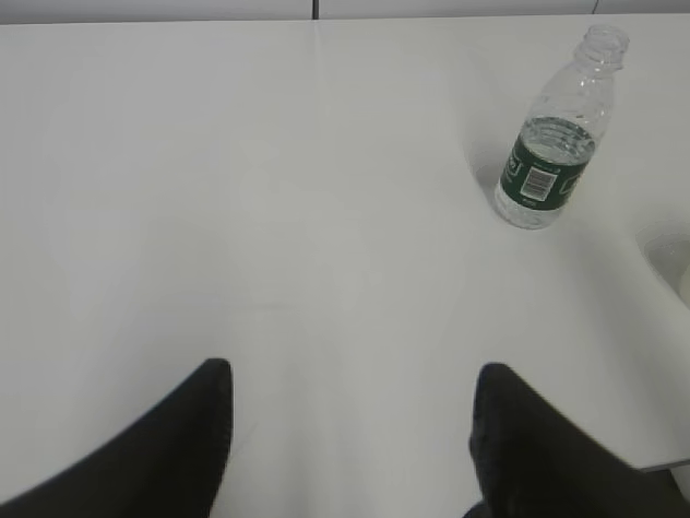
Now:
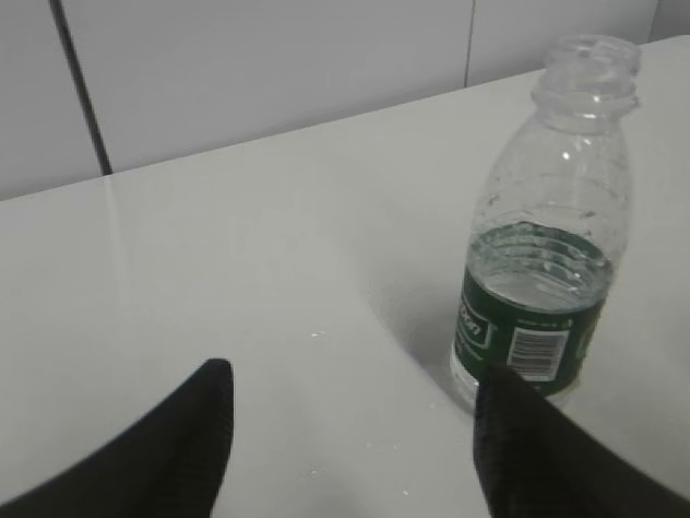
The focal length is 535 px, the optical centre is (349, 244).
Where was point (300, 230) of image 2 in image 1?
[434, 91]
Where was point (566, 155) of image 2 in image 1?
[582, 84]
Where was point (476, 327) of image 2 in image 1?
[514, 164]
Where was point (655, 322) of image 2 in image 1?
[631, 202]
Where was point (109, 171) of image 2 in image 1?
[317, 16]
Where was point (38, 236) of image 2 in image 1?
[274, 54]
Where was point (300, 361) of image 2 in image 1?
[416, 165]
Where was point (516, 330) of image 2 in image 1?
[531, 168]
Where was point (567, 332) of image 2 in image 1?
[556, 176]
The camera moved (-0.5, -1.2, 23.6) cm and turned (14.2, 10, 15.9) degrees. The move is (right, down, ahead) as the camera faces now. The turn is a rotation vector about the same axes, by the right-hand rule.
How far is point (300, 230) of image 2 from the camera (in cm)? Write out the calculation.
In image 1: (434, 91)
Lens distortion: small
Corrected for the turn = (434, 91) rotated by (-14.2, -10, -15.9) degrees = (314, 223)
Shift in x = 314 - 300 = 14 px
Pixels from centre = 314 - 349 = -35 px
Depth = (focal length * move right - pixels from centre * move ahead) / shift = (535 * (-0.5) - (-35) * 23.6) / 14 = (-267.5 - (-826)) / 14 = 558.5 / 14 = 39.9 cm
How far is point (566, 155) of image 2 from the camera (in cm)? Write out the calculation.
In image 1: (582, 84)
Lens distortion: small
Corrected for the turn = (582, 84) rotated by (-14.2, -10, -15.9) degrees = (441, 185)
Shift in x = 441 - 566 = -125 px
Pixels from centre = 441 - 349 = 92 px
Depth = (focal length * move right - pixels from centre * move ahead) / shift = (535 * (-0.5) - 92 * 23.6) / (-125) = (-267.5 - 2171.2) / (-125) = -2438.7 / (-125) = 19.5 cm
